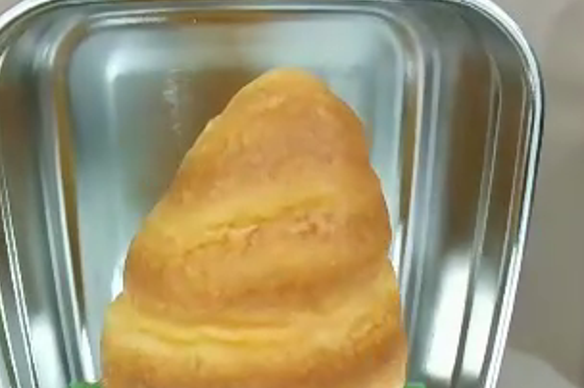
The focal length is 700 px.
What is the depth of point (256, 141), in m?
0.12
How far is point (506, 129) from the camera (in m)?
0.16
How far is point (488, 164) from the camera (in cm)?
16.7
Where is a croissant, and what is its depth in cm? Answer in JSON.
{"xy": [258, 325], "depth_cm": 11.0}
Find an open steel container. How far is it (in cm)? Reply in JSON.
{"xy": [16, 227], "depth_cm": 16.7}
